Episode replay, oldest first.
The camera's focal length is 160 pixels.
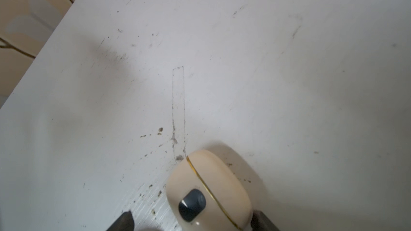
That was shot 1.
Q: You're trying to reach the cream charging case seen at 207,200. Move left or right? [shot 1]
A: right
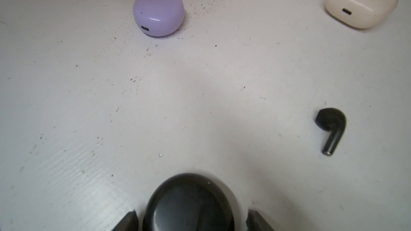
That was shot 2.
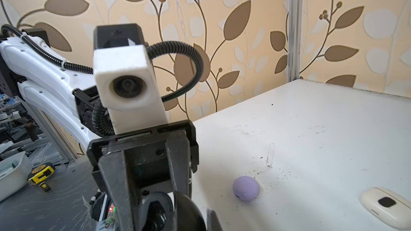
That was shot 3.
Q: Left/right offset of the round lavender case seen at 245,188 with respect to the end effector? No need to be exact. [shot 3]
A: right by 4 inches
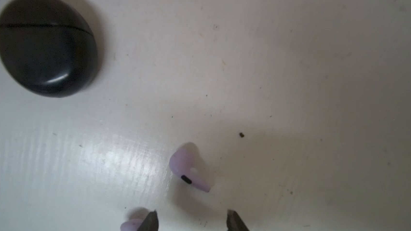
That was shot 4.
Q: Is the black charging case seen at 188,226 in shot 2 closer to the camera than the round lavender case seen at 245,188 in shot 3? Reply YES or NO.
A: YES
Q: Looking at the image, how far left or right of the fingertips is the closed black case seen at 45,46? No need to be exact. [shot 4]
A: left by 3 inches
